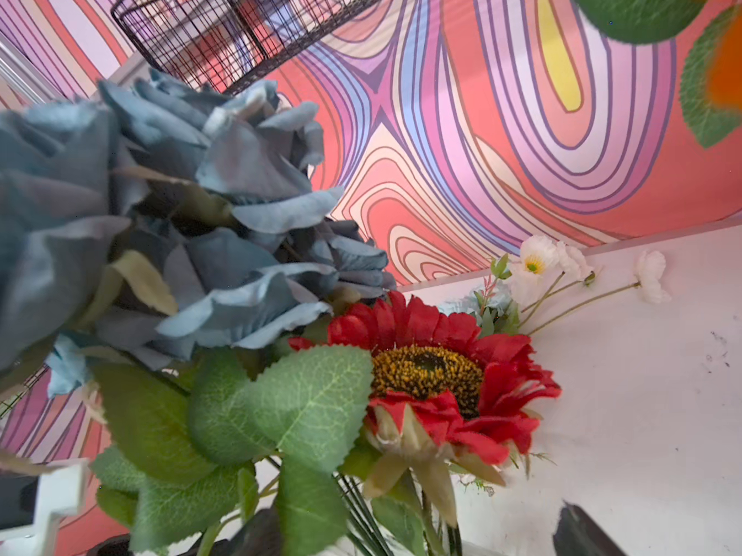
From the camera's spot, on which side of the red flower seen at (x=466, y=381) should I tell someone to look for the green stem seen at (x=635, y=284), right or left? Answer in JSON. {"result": "right"}
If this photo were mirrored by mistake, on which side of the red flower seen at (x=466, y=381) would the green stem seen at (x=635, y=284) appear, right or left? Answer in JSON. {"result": "left"}
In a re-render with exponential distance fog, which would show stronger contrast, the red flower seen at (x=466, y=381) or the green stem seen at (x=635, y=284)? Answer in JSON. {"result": "the red flower"}
